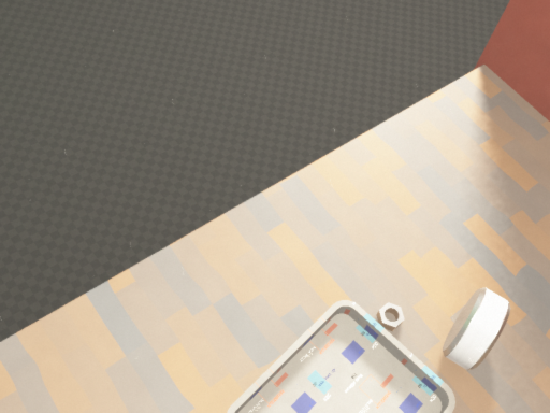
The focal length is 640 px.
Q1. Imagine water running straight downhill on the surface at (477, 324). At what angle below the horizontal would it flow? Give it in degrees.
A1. 24

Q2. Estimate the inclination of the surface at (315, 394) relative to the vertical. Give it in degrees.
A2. 90

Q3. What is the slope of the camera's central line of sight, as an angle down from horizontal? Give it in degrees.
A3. 58

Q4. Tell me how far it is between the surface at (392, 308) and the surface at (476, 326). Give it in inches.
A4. 4

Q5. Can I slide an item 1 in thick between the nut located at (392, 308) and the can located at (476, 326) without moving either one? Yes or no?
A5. Yes.

